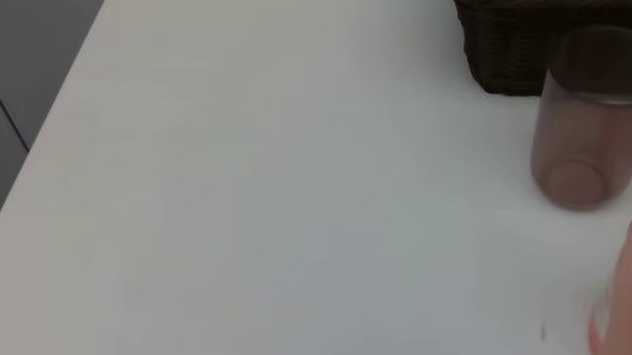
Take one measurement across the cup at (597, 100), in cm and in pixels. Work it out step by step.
Physical span ≈ 11.1 cm
Endpoints: (554, 202), (628, 30)
Span in the image = √((628 − 554)² + (202 − 30)²) = 187 px
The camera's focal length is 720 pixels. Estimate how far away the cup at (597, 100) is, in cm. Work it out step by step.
Distance = focal length × physical span ÷ span in the image = 720 × 11.1 ÷ 187 = 42.7 cm
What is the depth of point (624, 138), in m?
0.408
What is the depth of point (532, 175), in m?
0.484
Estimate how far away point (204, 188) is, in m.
0.485
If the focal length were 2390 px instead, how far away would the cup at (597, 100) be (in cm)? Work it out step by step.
Distance = focal length × physical span ÷ span in the image = 2390 × 11.1 ÷ 187 = 141.9 cm
